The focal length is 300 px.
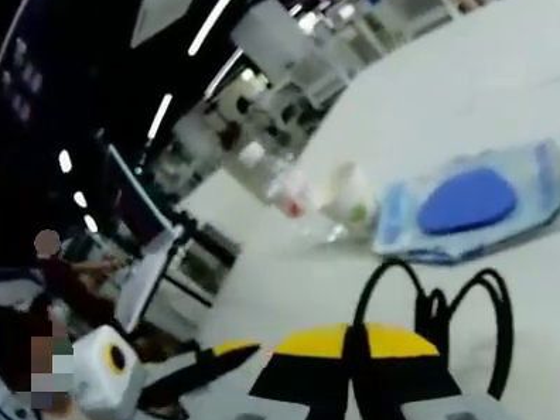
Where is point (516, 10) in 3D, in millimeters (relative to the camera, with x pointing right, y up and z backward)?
(543, 495, -435)

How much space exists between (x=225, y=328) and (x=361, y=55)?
3.65 m

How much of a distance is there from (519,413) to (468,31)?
32.13 inches

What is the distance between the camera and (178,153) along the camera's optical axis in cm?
589.9

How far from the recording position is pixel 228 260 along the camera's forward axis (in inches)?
34.59

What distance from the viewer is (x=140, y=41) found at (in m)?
2.82

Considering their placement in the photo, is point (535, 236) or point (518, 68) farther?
point (518, 68)

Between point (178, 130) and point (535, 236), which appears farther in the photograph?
point (178, 130)

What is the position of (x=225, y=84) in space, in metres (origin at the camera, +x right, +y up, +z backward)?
(-1.181, 2.449, -5.572)

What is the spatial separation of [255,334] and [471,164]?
37.6cm

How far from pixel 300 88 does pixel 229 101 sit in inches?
117.17

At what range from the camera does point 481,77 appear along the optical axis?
0.39m

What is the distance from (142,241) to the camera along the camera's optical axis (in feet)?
2.75

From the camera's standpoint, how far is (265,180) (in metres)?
0.40

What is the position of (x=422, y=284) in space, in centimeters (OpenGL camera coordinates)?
(13.1, -7.3, -25.5)

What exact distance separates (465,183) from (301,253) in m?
0.28

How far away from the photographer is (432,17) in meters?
1.64

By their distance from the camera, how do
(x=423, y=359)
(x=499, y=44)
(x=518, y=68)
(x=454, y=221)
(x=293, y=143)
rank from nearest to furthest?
(x=423, y=359), (x=454, y=221), (x=518, y=68), (x=499, y=44), (x=293, y=143)

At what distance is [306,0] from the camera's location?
9.464 ft

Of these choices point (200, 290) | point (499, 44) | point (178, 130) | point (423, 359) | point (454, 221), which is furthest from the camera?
point (178, 130)

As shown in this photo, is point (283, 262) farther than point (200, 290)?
No

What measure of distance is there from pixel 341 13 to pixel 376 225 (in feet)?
11.50

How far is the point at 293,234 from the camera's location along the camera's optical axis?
551mm
